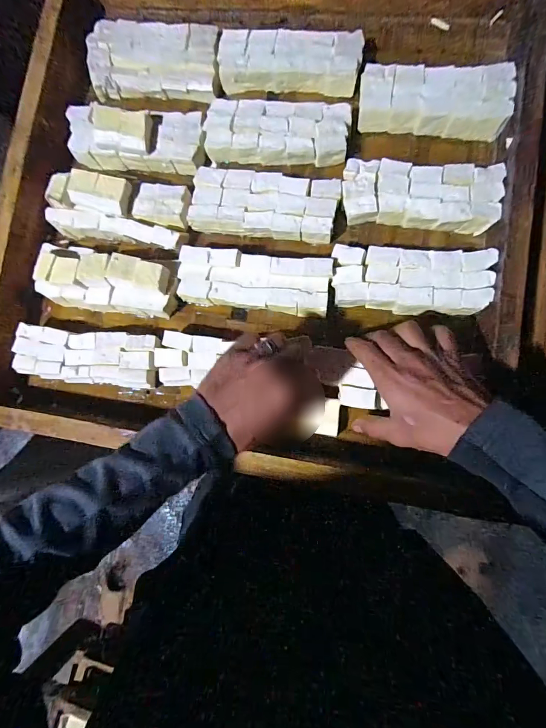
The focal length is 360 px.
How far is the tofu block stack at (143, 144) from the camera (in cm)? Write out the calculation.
Edges: (70, 134), (203, 146)
Actual size ≈ 16.8 cm
Size in the image = √((203 - 70)² + (146 - 134)²) = 134 px
Distance = focal length × actual size / size in the image = 360 × 16.8 / 134 = 45.1 cm
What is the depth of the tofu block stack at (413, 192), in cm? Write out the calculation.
Edges: (342, 190), (504, 197)
Actual size ≈ 18.3 cm
Size in the image = √((504 - 342)² + (197 - 190)²) = 162 px
Distance = focal length × actual size / size in the image = 360 × 18.3 / 162 = 40.7 cm
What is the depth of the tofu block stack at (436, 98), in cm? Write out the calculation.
Edges: (358, 102), (514, 102)
Actual size ≈ 18.0 cm
Size in the image = 514 - 358 = 156 px
Distance = focal length × actual size / size in the image = 360 × 18.0 / 156 = 41.5 cm
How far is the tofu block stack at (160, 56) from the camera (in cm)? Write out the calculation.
Edges: (87, 60), (216, 62)
Actual size ≈ 16.9 cm
Size in the image = √((216 - 87)² + (62 - 60)²) = 129 px
Distance = focal length × actual size / size in the image = 360 × 16.9 / 129 = 47.2 cm
